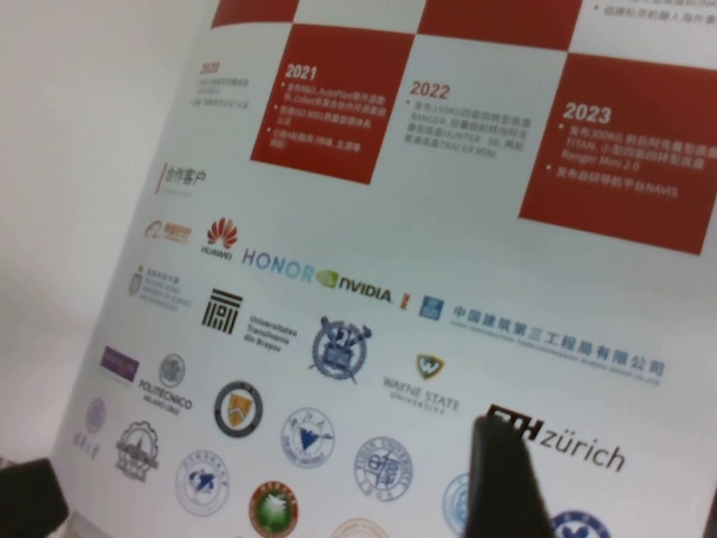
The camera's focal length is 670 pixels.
Question: Which of the surface at (115, 411) and the surface at (622, 219) is at the greater distance from the camera?
Answer: The surface at (115, 411).

Question: Where along the depth axis is the surface at (233, 269), counting from the camera?
Answer: 221 mm.

Question: the depth at the surface at (686, 304)?
Answer: 168 mm.

Question: How much is the distance from the surface at (686, 304) to the surface at (539, 33)?
Answer: 86 mm.

